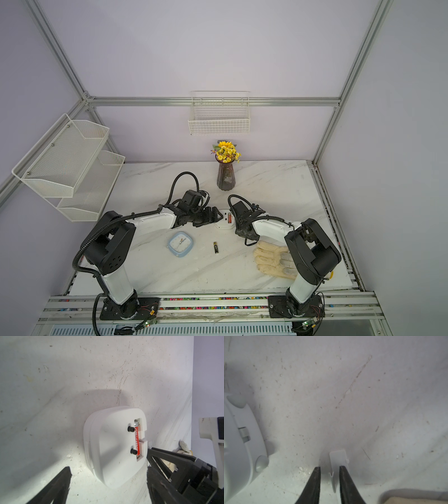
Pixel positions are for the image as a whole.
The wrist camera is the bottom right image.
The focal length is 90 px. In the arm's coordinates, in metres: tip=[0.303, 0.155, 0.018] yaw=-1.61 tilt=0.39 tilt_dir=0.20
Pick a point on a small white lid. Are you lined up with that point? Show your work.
Small white lid: at (338, 458)
Spot straight below the gripper: (330, 469)
Offset right in the picture ~ 0.009 m
Offset up in the picture ~ 0.011 m
Picture right, in the arm's axes = (cos(yaw), sin(yaw)) = (cos(-1.61), sin(-1.61)) = (-0.039, -0.999)
Picture up, in the arm's axes = (-sin(yaw), cos(yaw)) = (0.999, -0.039)
Move = offset right * picture right + offset up * picture up = 0.009 * (-0.039, -0.999) + 0.011 * (0.999, -0.039) = (0.011, -0.009) m
New position = tip + move = (0.303, 0.155) + (0.011, -0.009) = (0.314, 0.146) m
Length of the move = sqrt(0.011**2 + (-0.009)**2) = 0.014 m
Lined up (within 0.02 m)? 0.014 < 0.02, so yes
